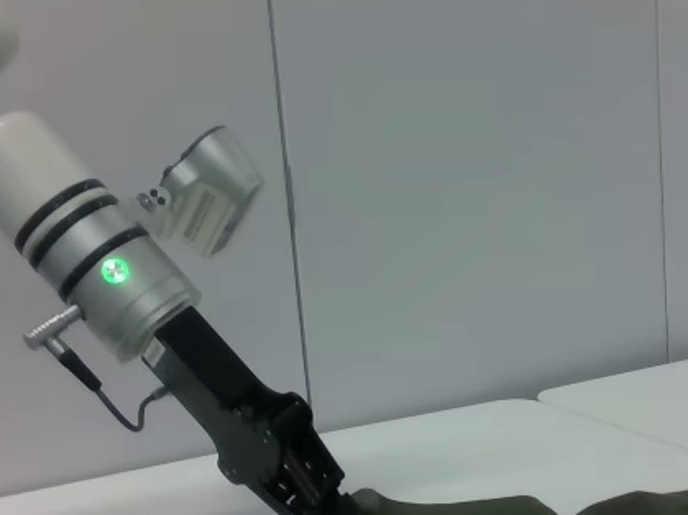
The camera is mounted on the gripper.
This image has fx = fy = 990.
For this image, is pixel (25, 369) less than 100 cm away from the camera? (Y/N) Y
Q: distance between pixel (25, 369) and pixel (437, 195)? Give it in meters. 0.368 m
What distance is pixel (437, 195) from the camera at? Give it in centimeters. 87.6 cm
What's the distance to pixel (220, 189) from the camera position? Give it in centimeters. 59.1 cm
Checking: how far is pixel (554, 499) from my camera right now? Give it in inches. 24.6 in
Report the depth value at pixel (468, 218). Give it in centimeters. 89.0 cm
